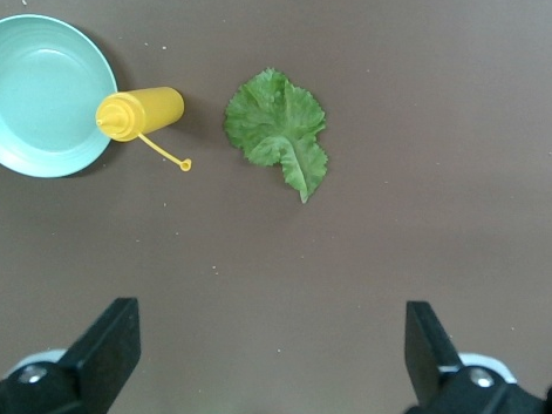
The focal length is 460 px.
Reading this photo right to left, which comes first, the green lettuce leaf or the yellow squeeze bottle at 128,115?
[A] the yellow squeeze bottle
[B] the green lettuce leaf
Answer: [B]
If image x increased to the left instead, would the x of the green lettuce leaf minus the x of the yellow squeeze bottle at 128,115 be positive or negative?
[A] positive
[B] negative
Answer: [B]
